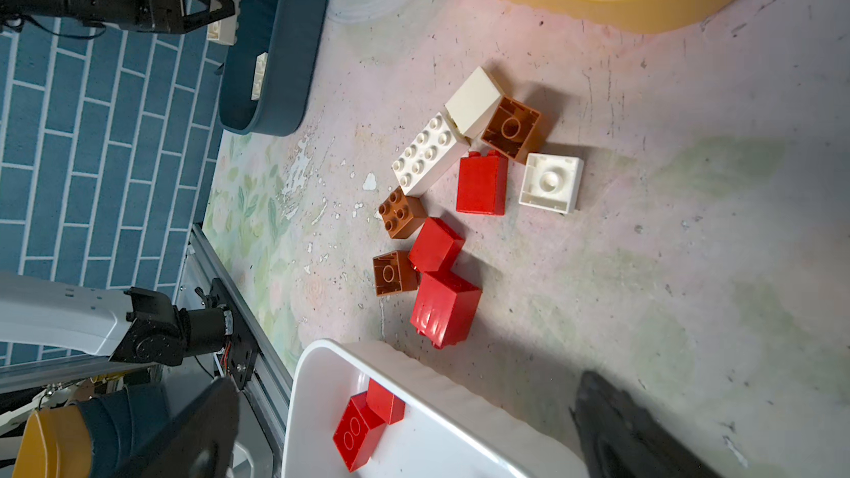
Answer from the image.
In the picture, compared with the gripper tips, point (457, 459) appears lower.
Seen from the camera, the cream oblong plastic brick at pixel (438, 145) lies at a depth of 27.4 centimetres.
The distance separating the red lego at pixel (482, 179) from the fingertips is 17.3 centimetres.
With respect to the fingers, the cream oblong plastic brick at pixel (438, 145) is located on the right.
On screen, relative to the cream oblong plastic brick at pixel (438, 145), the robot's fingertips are lower.
